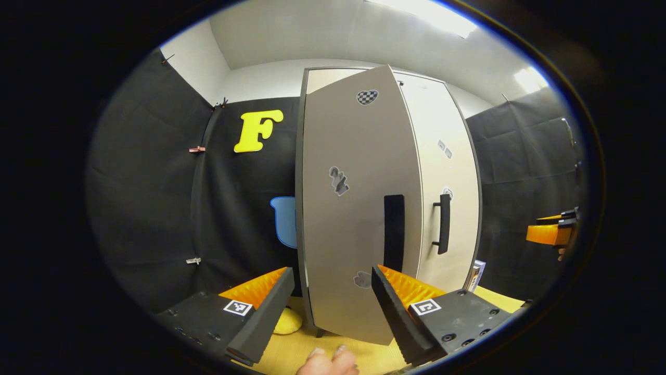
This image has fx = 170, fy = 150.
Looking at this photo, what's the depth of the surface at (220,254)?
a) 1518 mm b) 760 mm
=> b)
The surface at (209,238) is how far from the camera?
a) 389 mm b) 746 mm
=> b)
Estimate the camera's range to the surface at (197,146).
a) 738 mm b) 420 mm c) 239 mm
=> a)
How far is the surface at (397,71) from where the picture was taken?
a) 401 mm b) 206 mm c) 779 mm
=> a)
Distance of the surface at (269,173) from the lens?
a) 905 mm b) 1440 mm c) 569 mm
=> a)
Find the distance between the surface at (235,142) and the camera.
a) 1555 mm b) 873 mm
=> b)
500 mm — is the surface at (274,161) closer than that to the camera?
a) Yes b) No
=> b)
